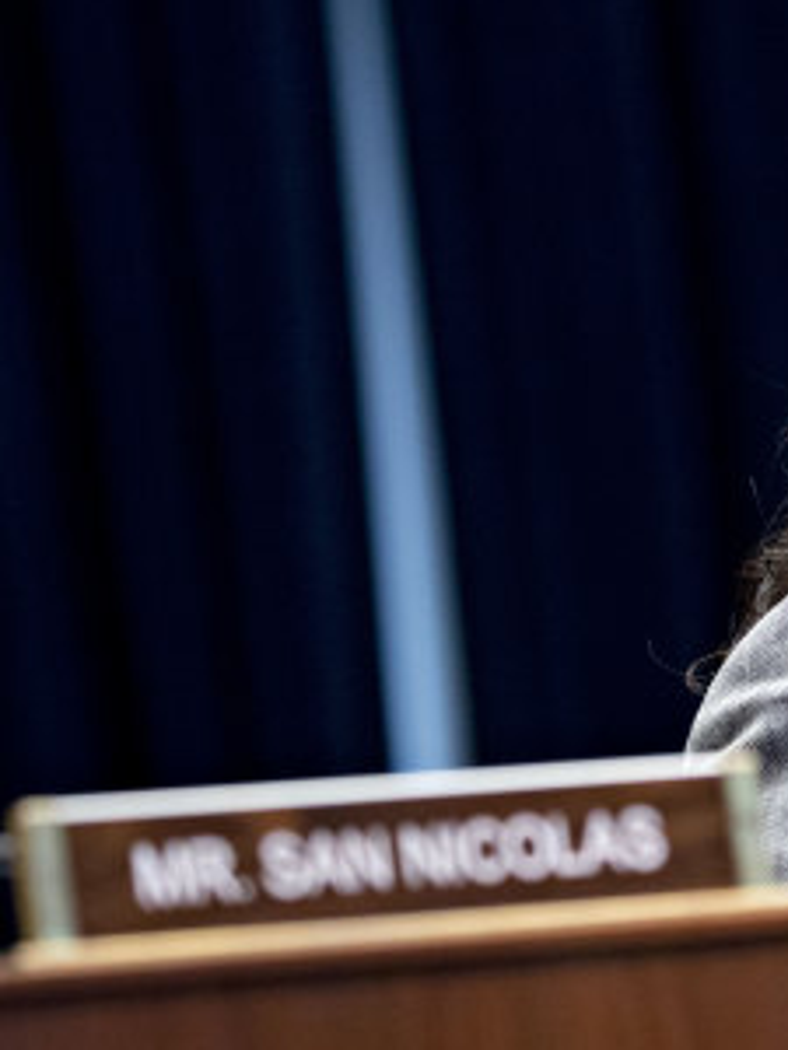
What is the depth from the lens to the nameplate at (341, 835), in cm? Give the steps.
Opposite edges: (14, 873), (758, 815)
True span across the view ≈ 29.6 cm
Span in the image = √((758 - 14)² + (873 - 815)²) = 746 px
Focal length ≈ 11360 px
Depth = focal length · true span / span in the image = 11360 · 29.6 / 746 = 450.7 cm
